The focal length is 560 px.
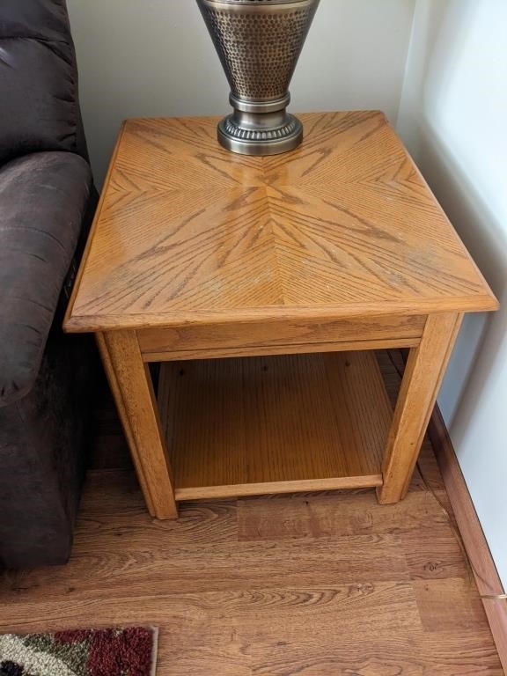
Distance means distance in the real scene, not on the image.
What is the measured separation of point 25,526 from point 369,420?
662mm

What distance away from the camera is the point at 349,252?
0.80 metres

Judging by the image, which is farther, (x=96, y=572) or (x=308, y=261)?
(x=96, y=572)

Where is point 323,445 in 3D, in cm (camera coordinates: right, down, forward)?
(14, 21, 110)

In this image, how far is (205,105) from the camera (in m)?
1.27

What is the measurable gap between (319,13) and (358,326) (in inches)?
29.2

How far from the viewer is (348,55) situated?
121 cm

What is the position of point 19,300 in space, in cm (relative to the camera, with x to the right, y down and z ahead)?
(-29, -5, 69)

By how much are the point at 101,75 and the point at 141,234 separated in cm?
58

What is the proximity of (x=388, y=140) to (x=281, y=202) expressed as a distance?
296mm

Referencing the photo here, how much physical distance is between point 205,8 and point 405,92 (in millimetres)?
552

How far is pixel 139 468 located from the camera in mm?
965

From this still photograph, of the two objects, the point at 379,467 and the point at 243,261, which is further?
the point at 379,467

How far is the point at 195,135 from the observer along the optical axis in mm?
1073

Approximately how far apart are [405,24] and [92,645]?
4.30ft

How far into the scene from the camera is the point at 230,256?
797 mm

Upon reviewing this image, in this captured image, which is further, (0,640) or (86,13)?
(86,13)

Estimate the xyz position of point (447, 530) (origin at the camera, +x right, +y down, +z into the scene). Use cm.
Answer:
(36, 36, 105)

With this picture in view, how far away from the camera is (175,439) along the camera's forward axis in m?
1.12

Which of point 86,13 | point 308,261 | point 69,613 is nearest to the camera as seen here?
point 308,261

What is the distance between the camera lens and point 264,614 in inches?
37.3

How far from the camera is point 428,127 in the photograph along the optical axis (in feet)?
3.70

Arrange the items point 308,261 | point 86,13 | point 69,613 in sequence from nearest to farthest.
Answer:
point 308,261 < point 69,613 < point 86,13
